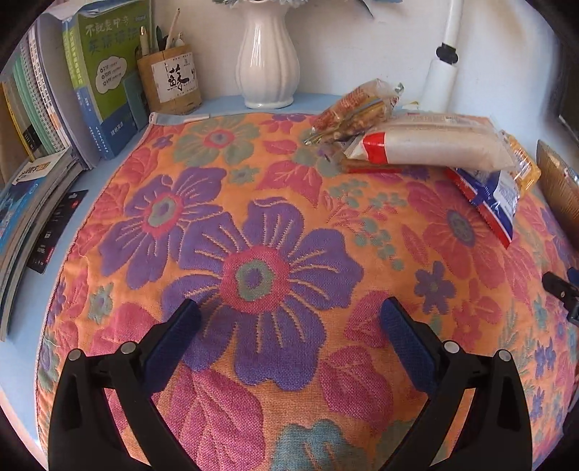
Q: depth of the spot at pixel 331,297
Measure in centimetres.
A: 11.5 centimeters
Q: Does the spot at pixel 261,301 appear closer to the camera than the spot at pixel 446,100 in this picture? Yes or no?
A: yes
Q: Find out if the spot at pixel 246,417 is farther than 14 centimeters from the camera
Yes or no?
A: no
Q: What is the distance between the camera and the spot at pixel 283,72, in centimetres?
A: 23.5 centimeters
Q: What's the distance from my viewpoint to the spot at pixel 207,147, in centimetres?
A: 20.5 centimeters
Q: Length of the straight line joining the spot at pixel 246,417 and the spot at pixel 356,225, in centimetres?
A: 13.1 centimeters
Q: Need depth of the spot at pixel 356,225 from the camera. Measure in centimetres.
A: 14.5 centimeters
